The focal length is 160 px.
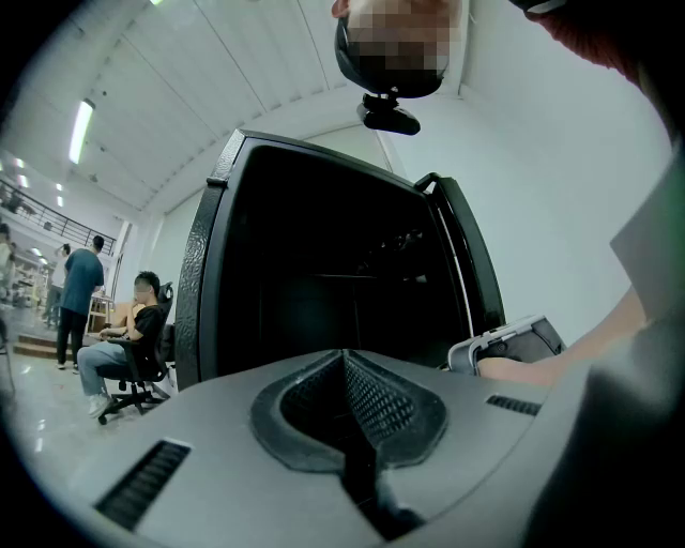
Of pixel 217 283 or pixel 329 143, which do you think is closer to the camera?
pixel 217 283

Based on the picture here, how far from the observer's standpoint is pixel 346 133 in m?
1.409

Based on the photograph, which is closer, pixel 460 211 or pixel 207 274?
pixel 207 274

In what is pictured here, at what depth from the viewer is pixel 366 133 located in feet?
4.421

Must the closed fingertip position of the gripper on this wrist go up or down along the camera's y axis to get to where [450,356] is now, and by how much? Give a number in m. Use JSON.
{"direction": "down", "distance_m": 0.034}

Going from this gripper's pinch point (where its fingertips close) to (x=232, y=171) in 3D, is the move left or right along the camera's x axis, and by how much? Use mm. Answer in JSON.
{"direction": "left", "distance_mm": 126}

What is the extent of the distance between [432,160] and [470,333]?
108.9cm

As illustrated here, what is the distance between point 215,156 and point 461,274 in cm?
264.6

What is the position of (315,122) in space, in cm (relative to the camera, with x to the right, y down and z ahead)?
(-27.5, -156.7, 137.5)

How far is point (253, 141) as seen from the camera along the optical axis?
164 mm

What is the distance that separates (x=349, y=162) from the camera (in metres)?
0.223

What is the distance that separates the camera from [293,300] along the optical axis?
1.385 feet

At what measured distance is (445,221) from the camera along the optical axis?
0.261 m

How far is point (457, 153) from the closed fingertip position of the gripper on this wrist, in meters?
1.340

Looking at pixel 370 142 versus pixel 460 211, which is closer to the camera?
pixel 460 211

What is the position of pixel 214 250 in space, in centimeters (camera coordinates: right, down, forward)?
(-10.6, -1.5, 11.6)

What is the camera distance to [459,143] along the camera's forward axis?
834 millimetres

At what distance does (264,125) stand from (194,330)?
2.141 m

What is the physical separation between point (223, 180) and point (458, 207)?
348 mm

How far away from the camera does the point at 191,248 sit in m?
0.108

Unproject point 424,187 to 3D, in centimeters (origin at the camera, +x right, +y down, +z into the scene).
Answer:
(17.3, -16.8, 29.4)

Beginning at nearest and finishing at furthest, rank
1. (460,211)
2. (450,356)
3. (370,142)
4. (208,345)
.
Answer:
(208,345) → (450,356) → (460,211) → (370,142)

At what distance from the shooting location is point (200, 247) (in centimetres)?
11.2

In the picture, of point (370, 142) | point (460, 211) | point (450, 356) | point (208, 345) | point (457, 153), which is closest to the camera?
point (208, 345)

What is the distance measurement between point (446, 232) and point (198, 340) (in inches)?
14.21

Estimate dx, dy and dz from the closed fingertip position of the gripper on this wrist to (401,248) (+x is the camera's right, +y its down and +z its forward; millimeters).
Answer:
(113, -93, 199)

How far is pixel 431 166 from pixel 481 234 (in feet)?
2.949
